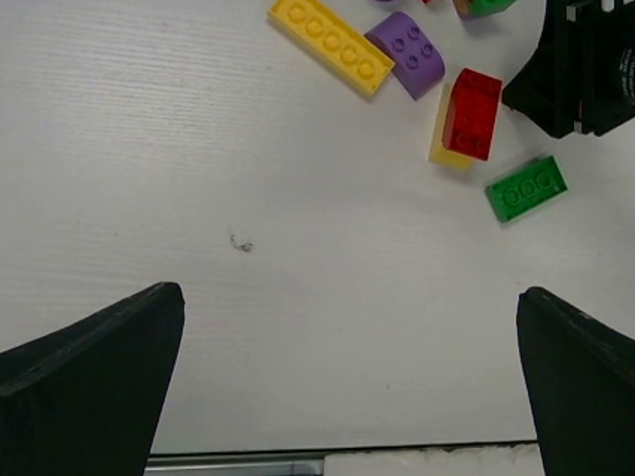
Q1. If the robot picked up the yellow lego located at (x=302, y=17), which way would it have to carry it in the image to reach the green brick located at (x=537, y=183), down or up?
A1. Down.

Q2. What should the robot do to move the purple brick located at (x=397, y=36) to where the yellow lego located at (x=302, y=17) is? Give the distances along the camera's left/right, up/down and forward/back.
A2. Left 6.9 cm, then up 1.1 cm, then back 1.0 cm.

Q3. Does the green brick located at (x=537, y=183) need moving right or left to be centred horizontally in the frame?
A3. Left.

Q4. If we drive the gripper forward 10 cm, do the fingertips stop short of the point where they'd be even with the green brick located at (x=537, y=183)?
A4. Yes.

